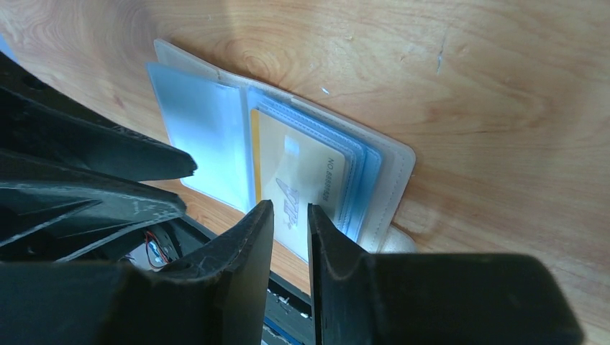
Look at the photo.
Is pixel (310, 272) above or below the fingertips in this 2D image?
Below

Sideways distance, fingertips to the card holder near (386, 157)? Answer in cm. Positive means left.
-3.8

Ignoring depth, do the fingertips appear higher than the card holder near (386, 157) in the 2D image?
No

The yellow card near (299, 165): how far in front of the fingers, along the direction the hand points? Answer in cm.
1.1

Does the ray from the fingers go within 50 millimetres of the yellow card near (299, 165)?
Yes

